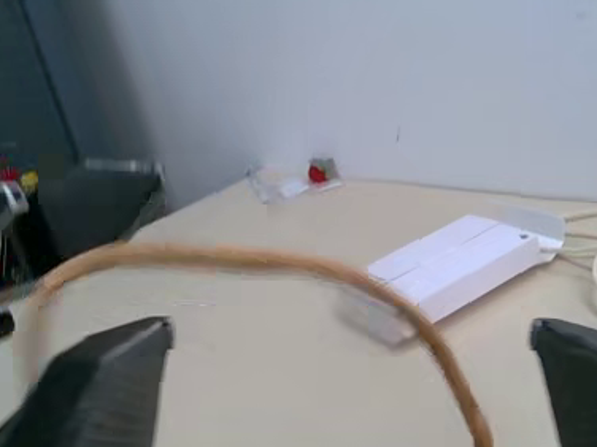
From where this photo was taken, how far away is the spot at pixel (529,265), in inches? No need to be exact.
The spot at pixel (529,265) appears at a camera distance of 21 inches.
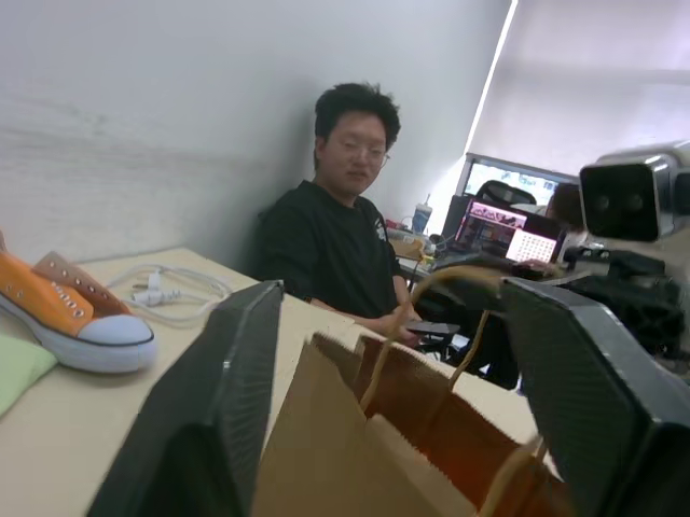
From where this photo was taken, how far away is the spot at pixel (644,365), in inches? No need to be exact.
The spot at pixel (644,365) appears at a camera distance of 3 inches.
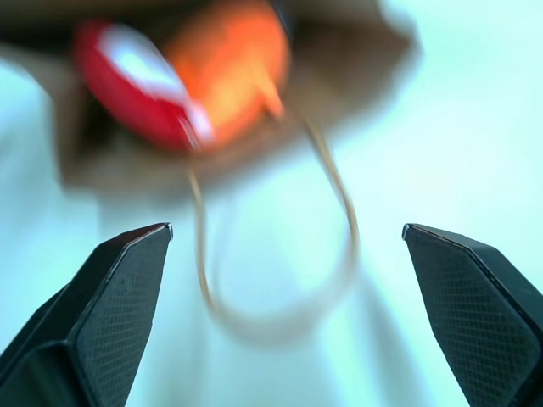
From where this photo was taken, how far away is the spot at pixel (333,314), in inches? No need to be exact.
The spot at pixel (333,314) appears at a camera distance of 6 inches.
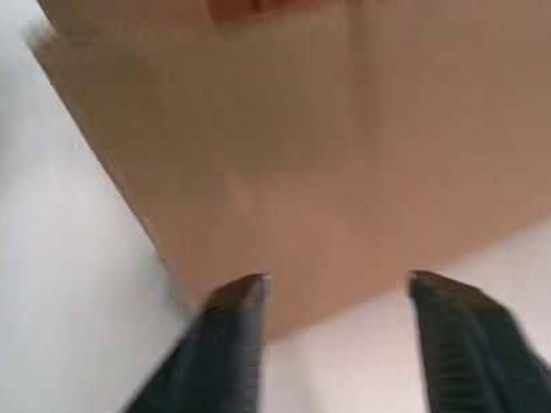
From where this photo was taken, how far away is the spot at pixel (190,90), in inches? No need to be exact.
The spot at pixel (190,90) appears at a camera distance of 4 inches.
